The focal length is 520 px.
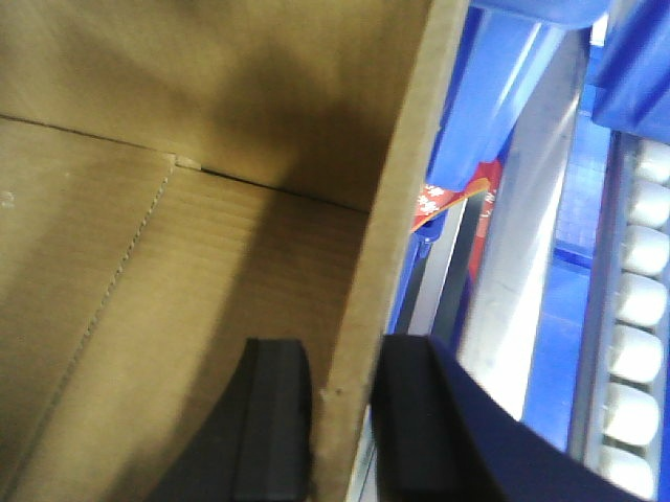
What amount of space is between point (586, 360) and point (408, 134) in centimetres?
26.8

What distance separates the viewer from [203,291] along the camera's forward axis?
0.278m

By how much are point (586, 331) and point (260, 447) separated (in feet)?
0.981

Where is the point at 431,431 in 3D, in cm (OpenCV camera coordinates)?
(1.5, 3.2, 8.4)

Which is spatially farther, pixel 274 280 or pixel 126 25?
pixel 274 280

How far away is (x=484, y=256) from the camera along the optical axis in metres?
0.307

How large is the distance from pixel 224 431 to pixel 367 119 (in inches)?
6.07

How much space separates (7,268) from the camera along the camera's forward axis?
28.7 centimetres

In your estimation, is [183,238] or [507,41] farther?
[183,238]

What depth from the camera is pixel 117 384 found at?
0.260 metres

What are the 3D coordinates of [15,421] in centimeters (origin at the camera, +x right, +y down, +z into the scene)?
(-16.1, 9.4, 26.2)

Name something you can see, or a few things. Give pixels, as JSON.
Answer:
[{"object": "red packet", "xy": [449, 203]}]

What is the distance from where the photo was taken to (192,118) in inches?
10.46

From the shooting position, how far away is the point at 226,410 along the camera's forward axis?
0.086m

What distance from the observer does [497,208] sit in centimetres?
32.4

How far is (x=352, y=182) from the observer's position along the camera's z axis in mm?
285

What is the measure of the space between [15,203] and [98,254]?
0.216 feet
